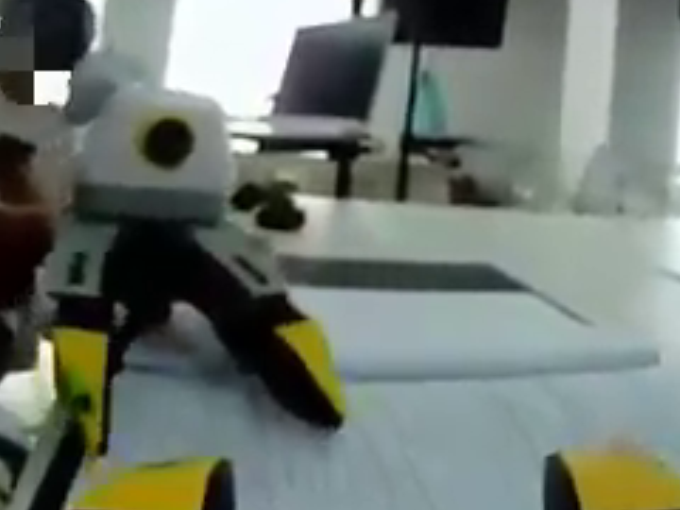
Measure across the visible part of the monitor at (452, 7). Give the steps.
Actual size ≈ 48.1 cm
Edge pixels: (386, 7), (505, 7)
Size in pixels = 505 - 386 = 119 px
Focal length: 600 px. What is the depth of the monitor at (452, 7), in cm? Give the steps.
Distance = focal length × actual size / size in pixels = 600 × 48.1 / 119 = 242.5 cm
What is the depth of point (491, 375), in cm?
31.5
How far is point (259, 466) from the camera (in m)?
0.20
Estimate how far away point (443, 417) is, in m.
0.26
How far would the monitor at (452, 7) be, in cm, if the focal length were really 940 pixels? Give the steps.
Distance = focal length × actual size / size in pixels = 940 × 48.1 / 119 = 379.9 cm
